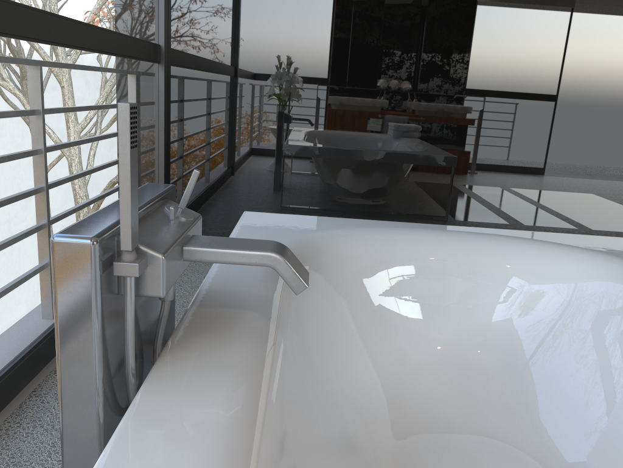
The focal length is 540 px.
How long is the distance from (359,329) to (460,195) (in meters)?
1.65

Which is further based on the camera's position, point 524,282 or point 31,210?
point 31,210

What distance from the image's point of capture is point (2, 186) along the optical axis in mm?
2459

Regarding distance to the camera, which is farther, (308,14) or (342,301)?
(308,14)

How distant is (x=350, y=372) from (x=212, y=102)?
1871 mm

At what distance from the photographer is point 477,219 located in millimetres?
3020

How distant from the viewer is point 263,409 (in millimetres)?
749

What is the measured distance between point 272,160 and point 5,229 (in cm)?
133

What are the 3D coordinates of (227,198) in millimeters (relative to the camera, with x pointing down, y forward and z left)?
(-168, 3000, 469)

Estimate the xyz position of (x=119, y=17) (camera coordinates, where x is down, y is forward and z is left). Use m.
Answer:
(-2.02, 5.16, 1.84)

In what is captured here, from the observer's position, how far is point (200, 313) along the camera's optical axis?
3.23ft

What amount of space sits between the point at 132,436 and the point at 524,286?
131 centimetres

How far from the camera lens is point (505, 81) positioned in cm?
284

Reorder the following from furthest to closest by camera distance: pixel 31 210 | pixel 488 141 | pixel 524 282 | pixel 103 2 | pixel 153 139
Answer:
pixel 103 2 → pixel 153 139 → pixel 488 141 → pixel 31 210 → pixel 524 282

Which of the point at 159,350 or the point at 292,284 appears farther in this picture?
the point at 159,350

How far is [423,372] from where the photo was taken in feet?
5.25

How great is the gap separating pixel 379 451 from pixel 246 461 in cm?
83

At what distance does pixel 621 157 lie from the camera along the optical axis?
293 cm

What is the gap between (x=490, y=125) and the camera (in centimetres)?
289

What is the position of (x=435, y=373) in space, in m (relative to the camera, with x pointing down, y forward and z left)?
(0.43, 1.60, -0.37)

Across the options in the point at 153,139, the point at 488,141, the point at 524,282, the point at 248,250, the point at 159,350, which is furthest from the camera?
the point at 153,139

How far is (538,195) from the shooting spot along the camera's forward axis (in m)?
2.99

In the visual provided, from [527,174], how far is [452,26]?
35.1 inches
